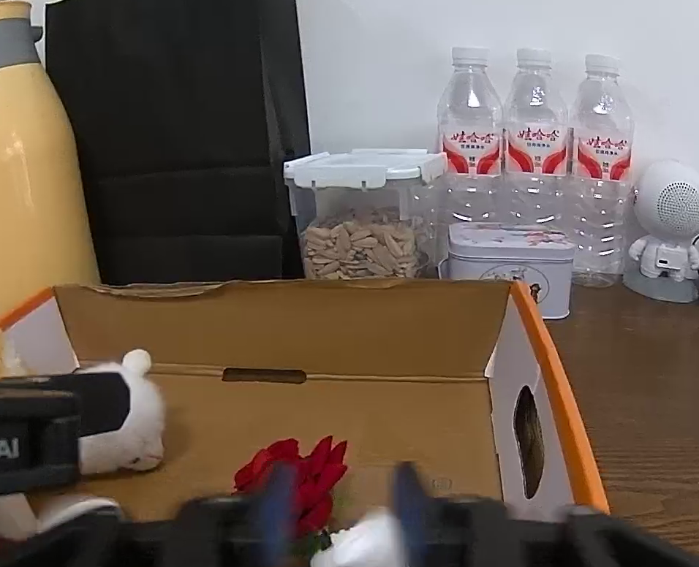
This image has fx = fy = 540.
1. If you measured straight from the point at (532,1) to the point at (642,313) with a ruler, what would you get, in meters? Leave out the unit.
0.320
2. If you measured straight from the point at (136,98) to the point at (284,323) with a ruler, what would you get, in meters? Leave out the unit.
0.286
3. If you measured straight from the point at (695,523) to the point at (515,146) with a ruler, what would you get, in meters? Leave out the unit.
0.363
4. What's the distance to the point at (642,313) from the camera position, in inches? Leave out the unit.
17.4
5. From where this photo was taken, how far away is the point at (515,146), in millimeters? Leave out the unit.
478
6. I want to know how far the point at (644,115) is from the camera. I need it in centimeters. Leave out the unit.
48.3
